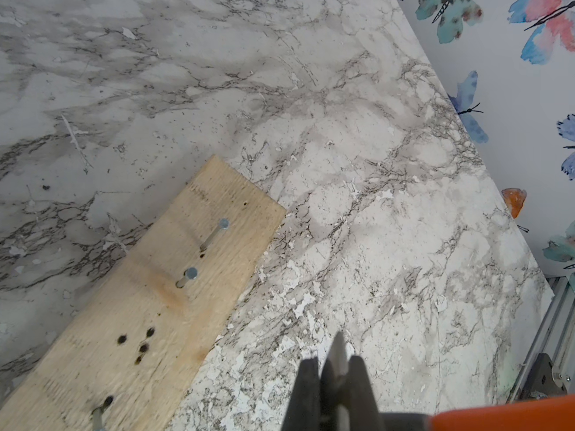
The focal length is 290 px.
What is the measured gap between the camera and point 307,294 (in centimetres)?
30.6

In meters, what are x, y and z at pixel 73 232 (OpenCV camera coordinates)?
(-0.156, 0.011, 0.238)

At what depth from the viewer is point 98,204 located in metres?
0.250

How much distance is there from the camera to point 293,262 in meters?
0.308

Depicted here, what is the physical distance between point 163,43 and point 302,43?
0.185 m

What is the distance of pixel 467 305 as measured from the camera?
40.7cm

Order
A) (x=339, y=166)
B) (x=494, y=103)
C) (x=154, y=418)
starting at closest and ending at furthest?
(x=154, y=418), (x=339, y=166), (x=494, y=103)

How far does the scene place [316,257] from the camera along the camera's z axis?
321 mm

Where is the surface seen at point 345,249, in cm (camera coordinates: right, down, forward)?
(7.0, 3.7, 34.0)

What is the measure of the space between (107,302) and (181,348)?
0.054 metres

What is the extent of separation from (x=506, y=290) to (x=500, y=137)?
28.9 cm

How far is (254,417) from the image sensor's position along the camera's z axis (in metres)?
0.255

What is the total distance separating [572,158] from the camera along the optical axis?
469 millimetres

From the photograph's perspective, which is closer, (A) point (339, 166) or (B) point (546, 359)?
(A) point (339, 166)

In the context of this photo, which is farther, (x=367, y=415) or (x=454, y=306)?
(x=454, y=306)

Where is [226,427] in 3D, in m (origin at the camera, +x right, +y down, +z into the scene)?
(-0.046, 0.156, 0.245)

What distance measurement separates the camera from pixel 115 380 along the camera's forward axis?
7.65 inches

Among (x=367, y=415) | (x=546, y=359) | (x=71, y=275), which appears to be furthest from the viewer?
(x=546, y=359)

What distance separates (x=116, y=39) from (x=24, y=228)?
0.580 feet

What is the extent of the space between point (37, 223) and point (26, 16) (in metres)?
0.167

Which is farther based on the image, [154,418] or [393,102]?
[393,102]

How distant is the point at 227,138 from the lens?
0.314 meters

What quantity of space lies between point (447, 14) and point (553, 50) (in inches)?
8.06
